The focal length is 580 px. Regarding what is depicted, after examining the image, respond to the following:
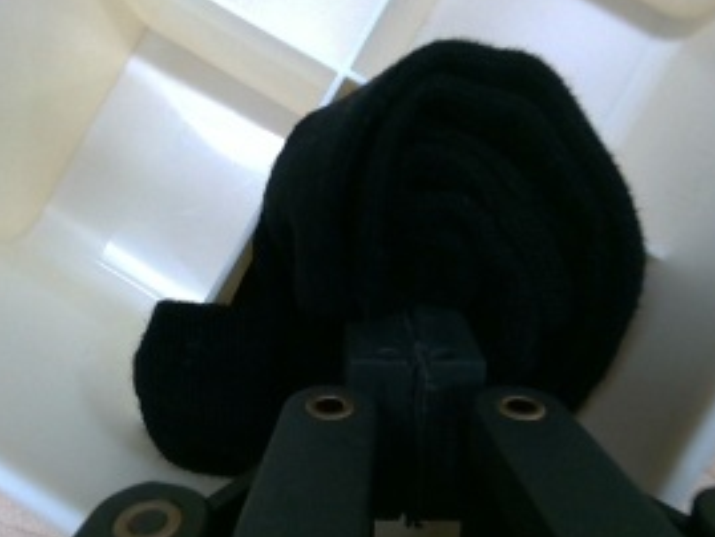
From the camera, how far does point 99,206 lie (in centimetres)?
13.8

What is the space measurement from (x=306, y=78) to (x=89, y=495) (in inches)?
2.58

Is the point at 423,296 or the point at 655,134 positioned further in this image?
the point at 655,134

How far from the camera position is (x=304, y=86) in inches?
4.25

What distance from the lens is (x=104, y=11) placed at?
0.391 feet

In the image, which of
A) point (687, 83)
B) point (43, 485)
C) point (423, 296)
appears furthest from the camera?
point (687, 83)

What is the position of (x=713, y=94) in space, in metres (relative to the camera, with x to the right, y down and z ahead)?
(0.067, -0.033, 0.110)

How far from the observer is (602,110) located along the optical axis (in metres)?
0.14

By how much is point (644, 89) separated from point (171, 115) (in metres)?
0.11

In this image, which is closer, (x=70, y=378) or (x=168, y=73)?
(x=70, y=378)

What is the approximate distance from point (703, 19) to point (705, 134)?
0.138 feet

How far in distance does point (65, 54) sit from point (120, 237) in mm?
43

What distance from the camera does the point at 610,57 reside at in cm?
13.6

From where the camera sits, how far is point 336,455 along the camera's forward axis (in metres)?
0.06

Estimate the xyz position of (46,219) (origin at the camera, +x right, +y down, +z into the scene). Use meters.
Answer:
(-0.075, -0.012, 0.137)

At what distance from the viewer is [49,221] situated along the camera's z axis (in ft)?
0.45

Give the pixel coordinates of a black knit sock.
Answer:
(469,211)

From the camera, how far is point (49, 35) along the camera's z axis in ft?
0.35
